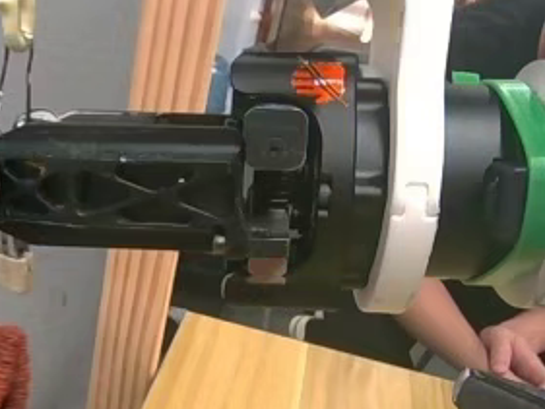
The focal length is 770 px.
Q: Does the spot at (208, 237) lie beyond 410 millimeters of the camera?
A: no
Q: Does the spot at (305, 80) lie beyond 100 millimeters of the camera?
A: yes
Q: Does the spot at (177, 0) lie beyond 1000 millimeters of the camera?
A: no
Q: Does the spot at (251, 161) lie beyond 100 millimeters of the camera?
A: yes
